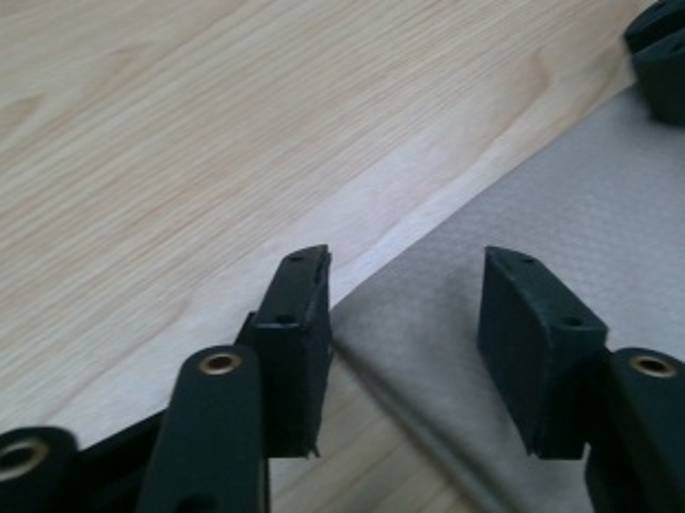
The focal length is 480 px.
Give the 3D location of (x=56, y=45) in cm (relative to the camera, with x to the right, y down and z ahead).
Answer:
(-9.9, -7.4, 16.9)

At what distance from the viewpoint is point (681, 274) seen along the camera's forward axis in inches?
4.53

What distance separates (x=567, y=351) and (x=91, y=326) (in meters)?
0.106

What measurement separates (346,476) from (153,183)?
0.309 feet

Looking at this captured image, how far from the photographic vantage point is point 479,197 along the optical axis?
12.3 cm

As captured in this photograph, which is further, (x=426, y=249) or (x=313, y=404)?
(x=426, y=249)

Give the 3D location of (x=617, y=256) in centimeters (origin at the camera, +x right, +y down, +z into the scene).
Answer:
(7.0, 0.0, 11.8)

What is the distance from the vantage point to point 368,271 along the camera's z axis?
120 millimetres

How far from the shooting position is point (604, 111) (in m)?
0.140

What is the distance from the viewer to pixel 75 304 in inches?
4.74

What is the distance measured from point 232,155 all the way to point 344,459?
3.51 inches

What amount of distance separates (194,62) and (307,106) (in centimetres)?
4.4

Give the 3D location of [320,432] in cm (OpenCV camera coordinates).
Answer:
(-0.5, 3.8, 10.3)

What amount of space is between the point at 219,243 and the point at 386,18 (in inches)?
4.01

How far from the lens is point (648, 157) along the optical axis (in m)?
0.132

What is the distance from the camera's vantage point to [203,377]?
6.6 centimetres

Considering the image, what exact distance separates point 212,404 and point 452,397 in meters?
0.055

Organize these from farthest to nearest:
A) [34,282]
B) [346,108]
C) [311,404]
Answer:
1. [346,108]
2. [34,282]
3. [311,404]

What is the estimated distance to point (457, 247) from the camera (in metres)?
0.103

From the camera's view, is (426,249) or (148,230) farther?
(148,230)

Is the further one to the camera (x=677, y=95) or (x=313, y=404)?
(x=677, y=95)

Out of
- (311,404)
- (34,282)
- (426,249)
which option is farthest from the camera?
(34,282)

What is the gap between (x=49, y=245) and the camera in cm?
12.9
